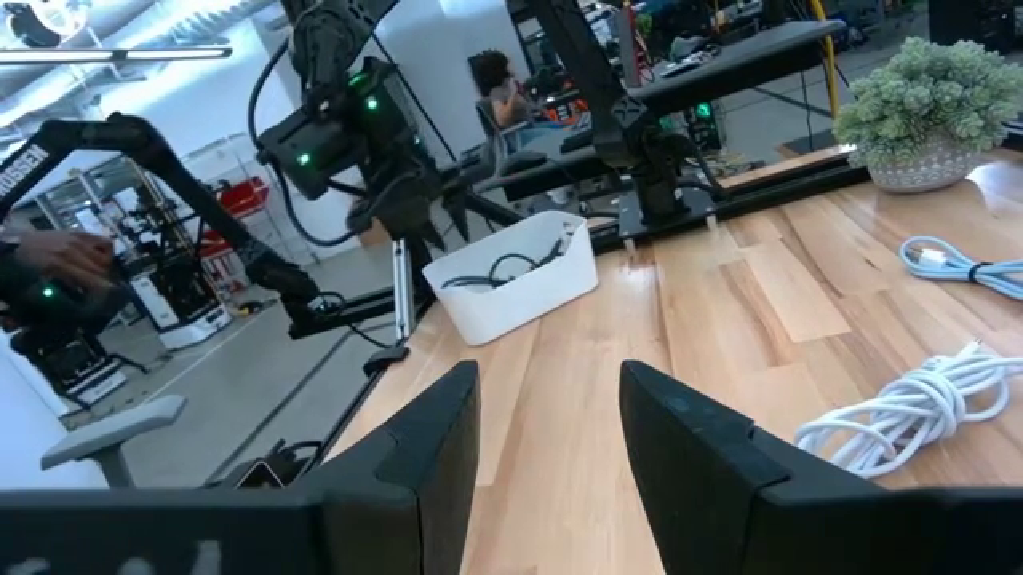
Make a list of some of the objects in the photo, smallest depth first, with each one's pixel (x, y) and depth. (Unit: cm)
1. white coiled cable: [926, 404], 27.7 cm
2. light blue cable: [916, 253], 44.4 cm
3. potted green plant: [923, 120], 48.2 cm
4. white plastic bin: [481, 315], 58.0 cm

